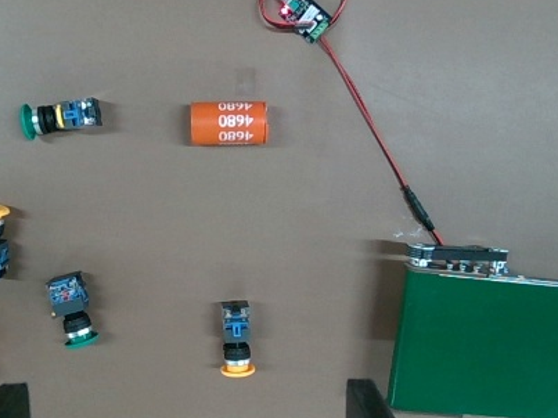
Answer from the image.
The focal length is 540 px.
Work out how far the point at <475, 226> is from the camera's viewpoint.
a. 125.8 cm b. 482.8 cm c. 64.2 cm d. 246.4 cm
c
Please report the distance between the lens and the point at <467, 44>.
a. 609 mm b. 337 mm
a
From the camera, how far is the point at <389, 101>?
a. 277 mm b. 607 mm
b
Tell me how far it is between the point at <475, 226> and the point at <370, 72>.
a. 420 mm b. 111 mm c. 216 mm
c
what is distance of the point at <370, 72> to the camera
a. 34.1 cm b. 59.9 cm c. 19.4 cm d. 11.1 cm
b
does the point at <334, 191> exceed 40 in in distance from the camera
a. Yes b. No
b
